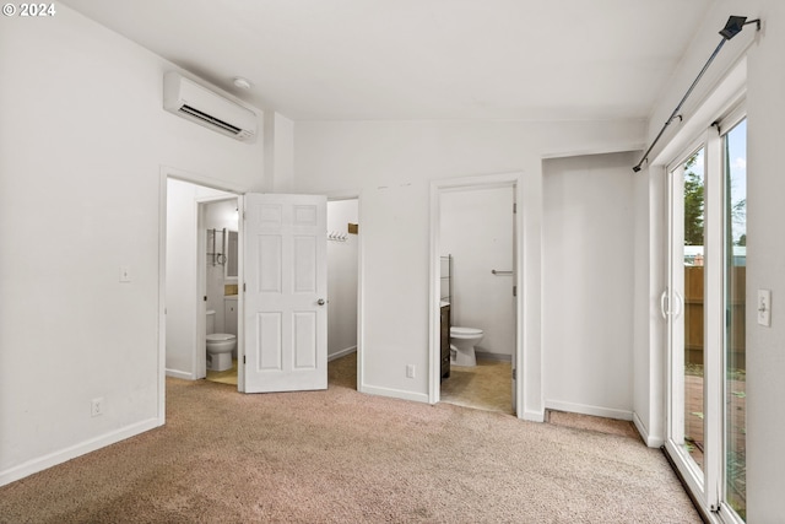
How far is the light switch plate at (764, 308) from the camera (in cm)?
133.3
